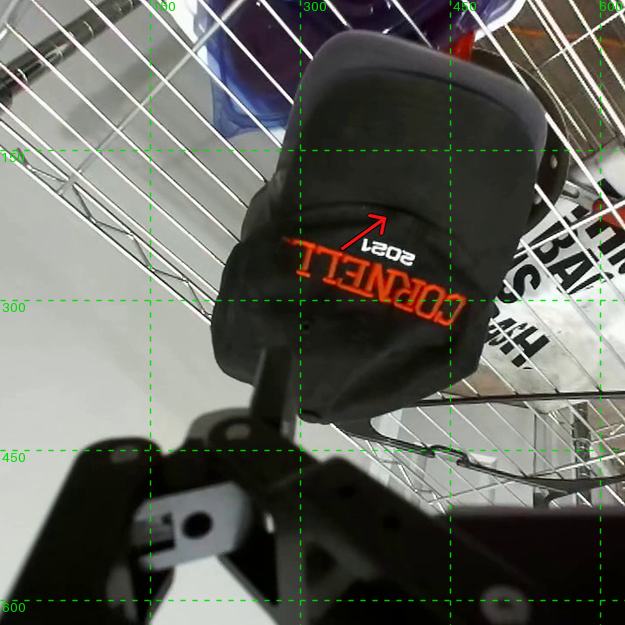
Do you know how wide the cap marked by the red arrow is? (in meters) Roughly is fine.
0.17 m or so.

